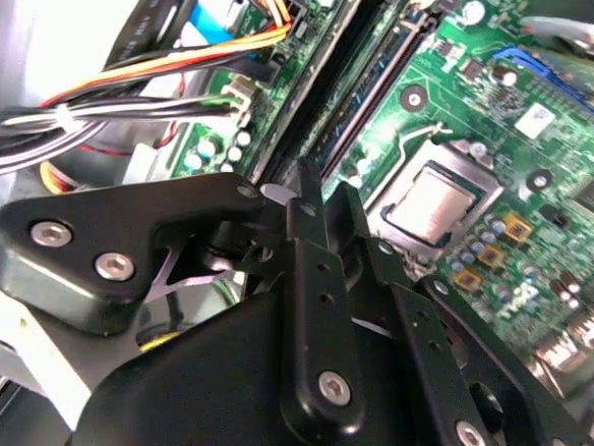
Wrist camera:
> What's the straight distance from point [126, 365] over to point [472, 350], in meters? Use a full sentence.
The distance of point [126, 365] from point [472, 350] is about 0.085 meters.
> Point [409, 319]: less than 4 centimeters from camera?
Nope
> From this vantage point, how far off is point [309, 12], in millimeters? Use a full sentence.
Point [309, 12] is at a depth of 158 millimeters.
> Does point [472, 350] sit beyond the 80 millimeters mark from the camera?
Yep
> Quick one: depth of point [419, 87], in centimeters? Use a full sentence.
Along the camera's viewing axis, point [419, 87] is 17.3 centimeters out.
